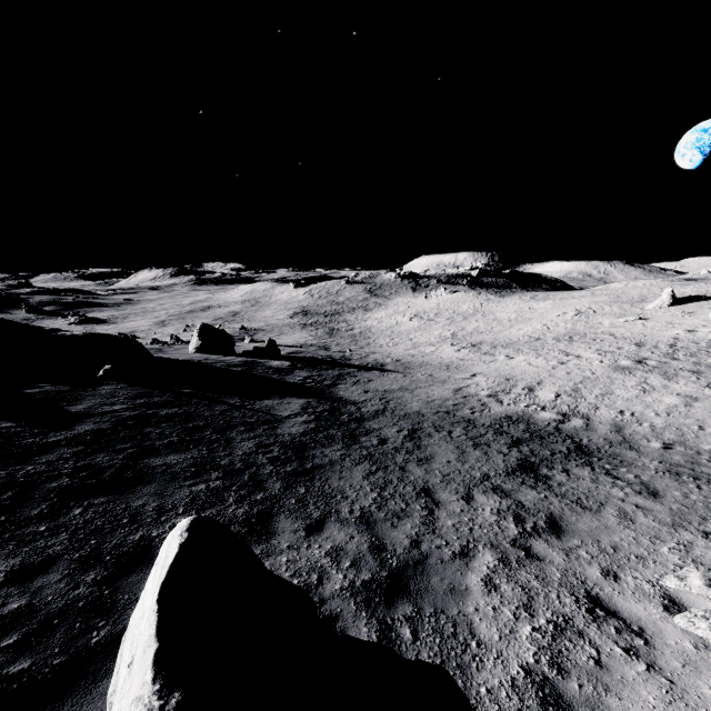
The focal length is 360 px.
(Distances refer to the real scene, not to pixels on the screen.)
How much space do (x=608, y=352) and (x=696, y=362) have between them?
231 inches

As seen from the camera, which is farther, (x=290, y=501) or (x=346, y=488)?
(x=346, y=488)

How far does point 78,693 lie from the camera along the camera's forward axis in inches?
139

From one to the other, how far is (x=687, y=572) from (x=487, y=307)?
219ft

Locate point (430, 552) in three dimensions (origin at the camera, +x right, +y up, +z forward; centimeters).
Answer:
(139, -365, 658)

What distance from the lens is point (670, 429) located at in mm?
14516

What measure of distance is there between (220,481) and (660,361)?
2830 centimetres

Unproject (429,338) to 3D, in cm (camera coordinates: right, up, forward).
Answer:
(1102, 257, 5303)

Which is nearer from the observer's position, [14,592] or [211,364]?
[14,592]

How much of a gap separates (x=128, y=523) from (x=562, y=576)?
7543 millimetres

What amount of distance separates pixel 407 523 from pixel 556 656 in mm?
3329

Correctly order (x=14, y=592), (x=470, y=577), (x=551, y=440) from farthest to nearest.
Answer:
(x=551, y=440) > (x=470, y=577) > (x=14, y=592)

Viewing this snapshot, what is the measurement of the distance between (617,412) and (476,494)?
1197 centimetres

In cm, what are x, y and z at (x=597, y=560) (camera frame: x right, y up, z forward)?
(446, -378, 656)

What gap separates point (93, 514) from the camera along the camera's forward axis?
6238 millimetres

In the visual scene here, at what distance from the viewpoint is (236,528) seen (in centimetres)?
653

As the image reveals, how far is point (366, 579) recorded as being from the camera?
18.6 ft

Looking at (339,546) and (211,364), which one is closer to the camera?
(339,546)

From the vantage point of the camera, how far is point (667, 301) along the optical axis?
41.6 meters

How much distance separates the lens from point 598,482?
10.2 meters

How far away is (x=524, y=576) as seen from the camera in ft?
20.0

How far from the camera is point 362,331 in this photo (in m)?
65.2

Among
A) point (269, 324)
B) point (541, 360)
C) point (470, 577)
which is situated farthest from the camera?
point (269, 324)
